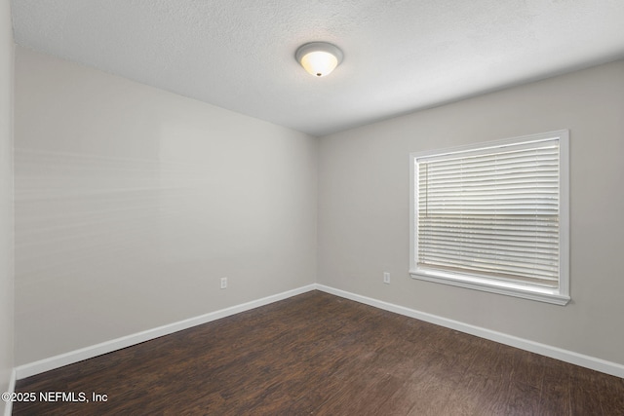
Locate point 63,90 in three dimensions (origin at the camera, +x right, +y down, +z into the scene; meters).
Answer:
(-2.07, -0.98, 2.25)

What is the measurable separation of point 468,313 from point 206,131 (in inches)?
141

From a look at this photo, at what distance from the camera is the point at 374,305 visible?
3.71 metres

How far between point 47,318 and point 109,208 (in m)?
0.96

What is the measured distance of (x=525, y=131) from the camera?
2.58m

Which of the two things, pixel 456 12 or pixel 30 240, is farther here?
pixel 30 240

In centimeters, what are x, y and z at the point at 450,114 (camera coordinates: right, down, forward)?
(158, -107, 307)

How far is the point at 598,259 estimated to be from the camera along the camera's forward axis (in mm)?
2244

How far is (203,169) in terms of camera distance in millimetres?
3145

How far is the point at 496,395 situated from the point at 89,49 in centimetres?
404

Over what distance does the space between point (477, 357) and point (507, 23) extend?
267cm

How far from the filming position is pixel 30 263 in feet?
6.85

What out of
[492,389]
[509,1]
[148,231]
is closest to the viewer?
[509,1]

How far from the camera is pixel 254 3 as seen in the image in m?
1.65

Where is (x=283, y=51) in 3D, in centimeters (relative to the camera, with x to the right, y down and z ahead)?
(-23, -124, 213)

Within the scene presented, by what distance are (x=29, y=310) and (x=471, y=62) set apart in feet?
13.3

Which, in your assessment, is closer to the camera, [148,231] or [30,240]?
[30,240]

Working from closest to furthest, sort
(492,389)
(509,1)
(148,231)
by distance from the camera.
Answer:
(509,1), (492,389), (148,231)

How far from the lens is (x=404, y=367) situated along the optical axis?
2.28m

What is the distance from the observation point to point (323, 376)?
2.16 meters

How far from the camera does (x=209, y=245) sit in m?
3.18

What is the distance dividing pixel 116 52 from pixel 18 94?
776 millimetres
